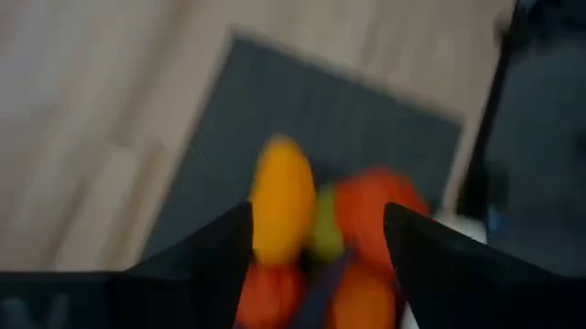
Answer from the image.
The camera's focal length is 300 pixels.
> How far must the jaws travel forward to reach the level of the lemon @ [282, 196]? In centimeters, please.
Roughly 11.3 cm.
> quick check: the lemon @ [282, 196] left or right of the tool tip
That's left.
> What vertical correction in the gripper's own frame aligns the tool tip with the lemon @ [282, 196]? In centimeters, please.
It's 4.5 cm down in the gripper's frame.
